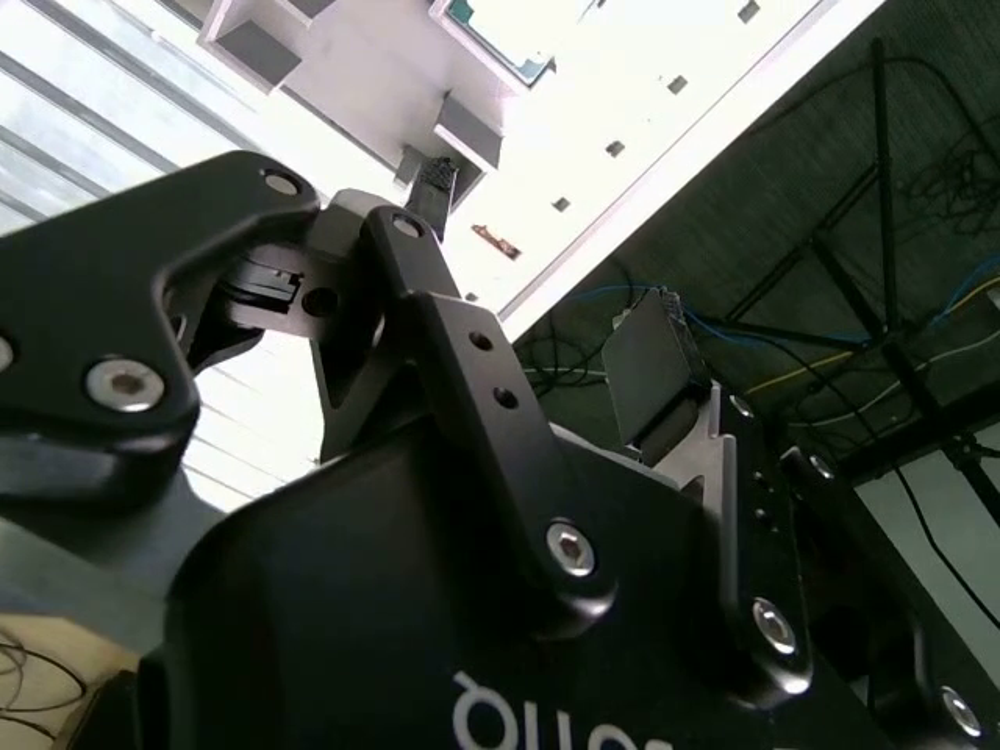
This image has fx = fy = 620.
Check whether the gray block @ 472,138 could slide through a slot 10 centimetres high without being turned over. Yep
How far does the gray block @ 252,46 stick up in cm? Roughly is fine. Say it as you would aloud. Four centimetres
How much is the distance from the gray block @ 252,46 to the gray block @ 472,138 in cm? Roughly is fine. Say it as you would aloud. Ten centimetres
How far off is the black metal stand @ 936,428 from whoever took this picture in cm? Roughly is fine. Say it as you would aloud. Ninety-four centimetres
